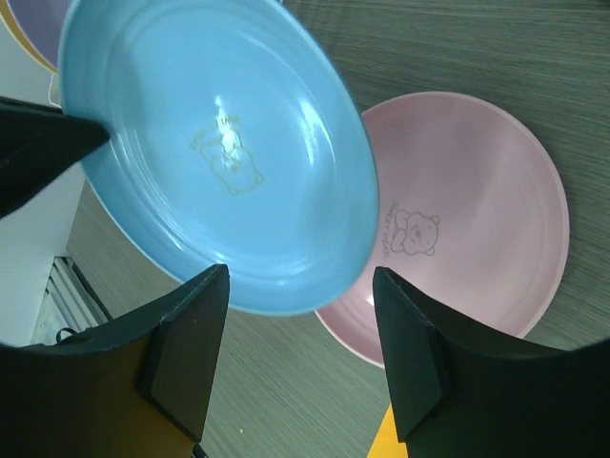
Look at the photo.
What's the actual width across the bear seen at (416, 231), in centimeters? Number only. 3.3
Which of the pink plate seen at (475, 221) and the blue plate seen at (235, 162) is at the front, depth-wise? blue plate
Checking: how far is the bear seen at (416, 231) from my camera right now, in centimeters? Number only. 28.0
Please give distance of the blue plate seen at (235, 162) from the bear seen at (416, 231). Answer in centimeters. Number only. 14.6
